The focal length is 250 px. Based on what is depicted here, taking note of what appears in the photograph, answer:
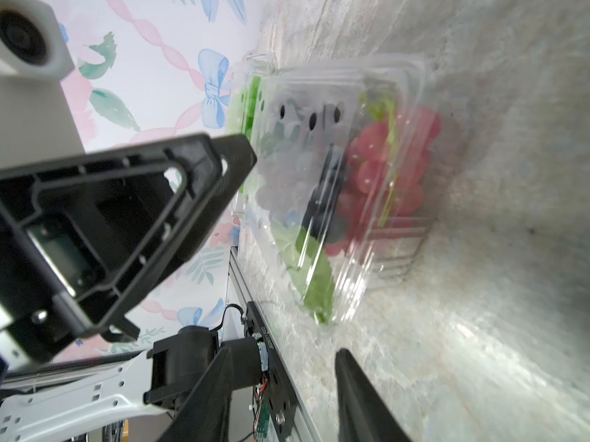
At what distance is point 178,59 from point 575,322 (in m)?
0.667

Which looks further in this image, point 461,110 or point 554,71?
point 461,110

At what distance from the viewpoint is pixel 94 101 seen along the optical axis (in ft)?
1.636

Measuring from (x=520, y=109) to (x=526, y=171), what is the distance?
25 mm

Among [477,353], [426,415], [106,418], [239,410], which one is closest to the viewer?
[239,410]

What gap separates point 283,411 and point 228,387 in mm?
298

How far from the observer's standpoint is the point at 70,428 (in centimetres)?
28.1

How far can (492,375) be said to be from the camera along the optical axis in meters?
0.112

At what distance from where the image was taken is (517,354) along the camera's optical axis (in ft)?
0.340

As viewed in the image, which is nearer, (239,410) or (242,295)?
(239,410)

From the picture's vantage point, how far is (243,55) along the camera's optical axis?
1.870ft

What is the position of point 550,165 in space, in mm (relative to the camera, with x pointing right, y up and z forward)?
(99, 20, 96)

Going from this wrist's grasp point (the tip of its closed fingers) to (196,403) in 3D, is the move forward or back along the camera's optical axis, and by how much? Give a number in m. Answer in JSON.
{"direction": "back", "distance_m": 0.030}

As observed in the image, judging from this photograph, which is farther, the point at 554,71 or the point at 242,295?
the point at 242,295

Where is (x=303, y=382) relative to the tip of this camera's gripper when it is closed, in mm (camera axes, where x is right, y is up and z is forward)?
(9, -120, 186)

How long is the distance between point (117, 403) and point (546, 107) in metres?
0.430

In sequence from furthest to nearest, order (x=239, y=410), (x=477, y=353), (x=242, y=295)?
(x=242, y=295), (x=477, y=353), (x=239, y=410)

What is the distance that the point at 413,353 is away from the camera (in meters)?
0.151

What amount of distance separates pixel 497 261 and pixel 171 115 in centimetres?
62.4

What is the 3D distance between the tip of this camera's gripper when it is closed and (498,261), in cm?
9.8

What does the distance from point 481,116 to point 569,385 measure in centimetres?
10.7

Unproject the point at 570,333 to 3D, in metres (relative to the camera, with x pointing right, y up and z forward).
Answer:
(0.100, -0.038, 0.090)

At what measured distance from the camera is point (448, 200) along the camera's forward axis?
5.20 inches

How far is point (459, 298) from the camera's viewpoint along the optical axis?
0.414 feet

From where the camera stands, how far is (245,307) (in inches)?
20.95

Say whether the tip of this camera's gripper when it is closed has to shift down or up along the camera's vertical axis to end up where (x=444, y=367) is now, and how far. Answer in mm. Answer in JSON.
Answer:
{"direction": "down", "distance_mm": 22}

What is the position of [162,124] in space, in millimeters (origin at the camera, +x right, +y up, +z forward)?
(-296, 202, 554)
